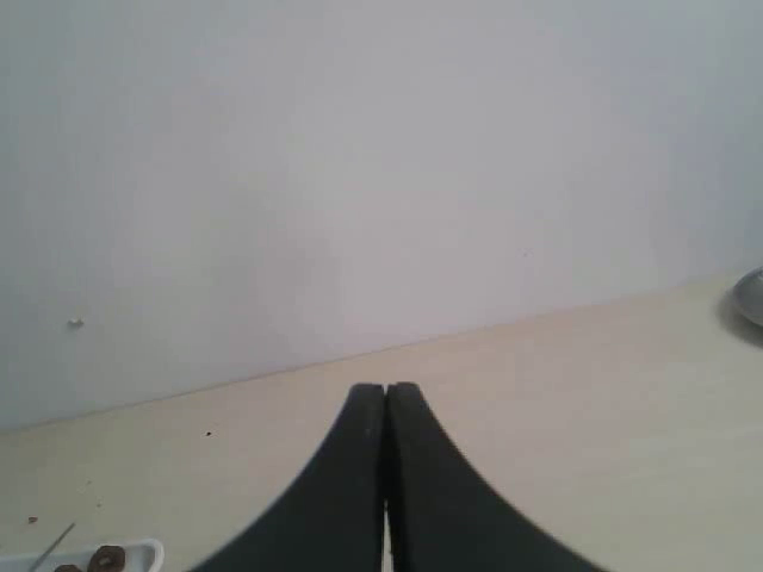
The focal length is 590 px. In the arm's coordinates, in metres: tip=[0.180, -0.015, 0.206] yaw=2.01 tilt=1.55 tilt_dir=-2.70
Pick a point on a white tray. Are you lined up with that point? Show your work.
White tray: at (144, 553)
Going straight down, the gripper lands: below the picture
Gap right in the picture ≈ -0.247 m
Gap up in the picture ≈ 0.244 m
Picture right, in the arm's axes = (cos(yaw), sin(yaw)) = (cos(2.01), sin(2.01)) = (-0.425, 0.905)
Picture up, in the arm's axes = (-sin(yaw), cos(yaw)) = (-0.905, -0.425)
Move = gap right * picture right + gap up * picture up = -0.247 * (-0.425, 0.905) + 0.244 * (-0.905, -0.425) = (-0.116, -0.327) m
New position = tip + move = (0.180, -0.015) + (-0.116, -0.327) = (0.064, -0.342) m
Length of the move = sqrt((-0.116)^2 + (-0.327)^2) = 0.347 m
Lined up (within 0.02 m)? 0.347 >= 0.02, so no
